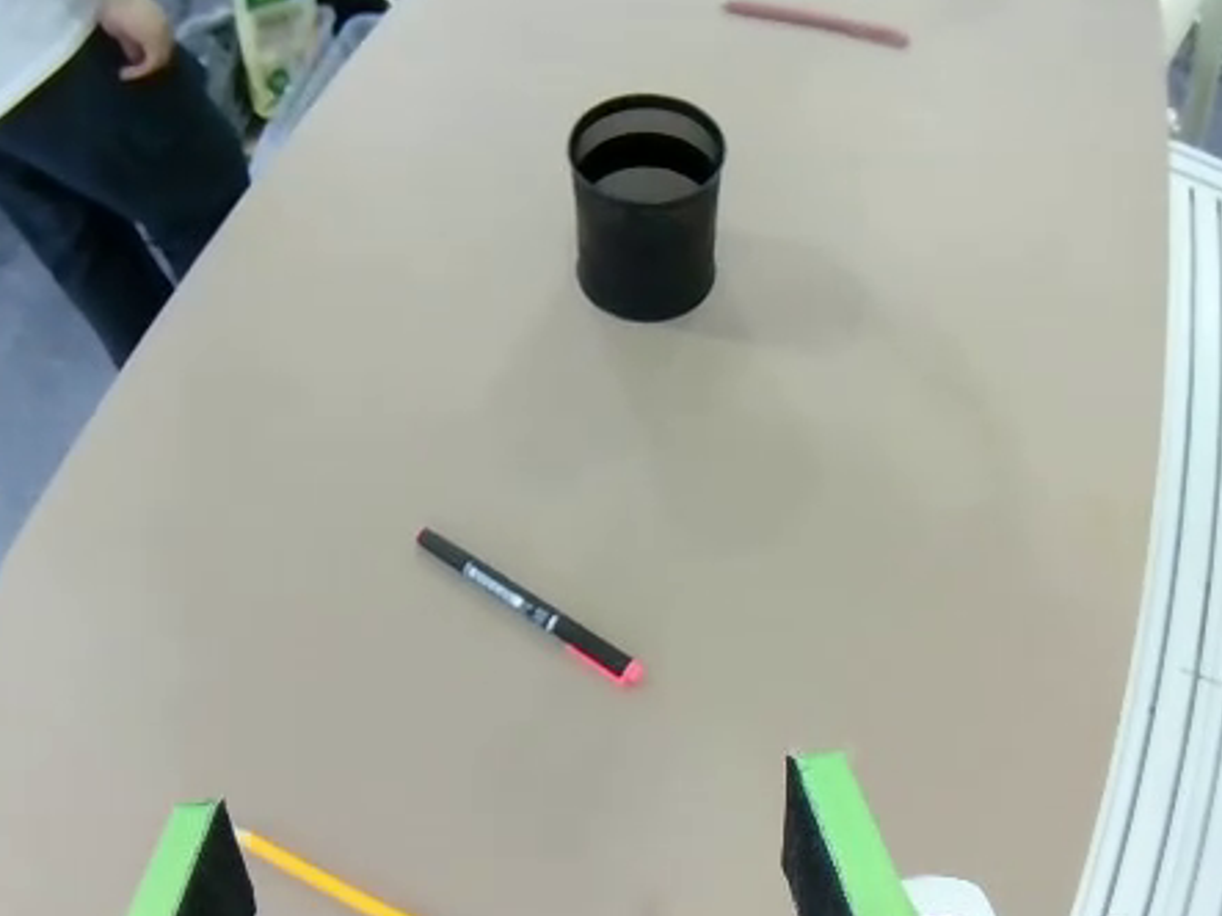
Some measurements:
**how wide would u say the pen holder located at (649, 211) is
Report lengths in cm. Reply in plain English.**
I'd estimate 7.4 cm.

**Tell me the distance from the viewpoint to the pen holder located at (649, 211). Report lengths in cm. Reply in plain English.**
Roughly 48.0 cm.

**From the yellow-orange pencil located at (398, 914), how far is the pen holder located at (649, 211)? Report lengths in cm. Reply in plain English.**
Somewhere around 36.0 cm.

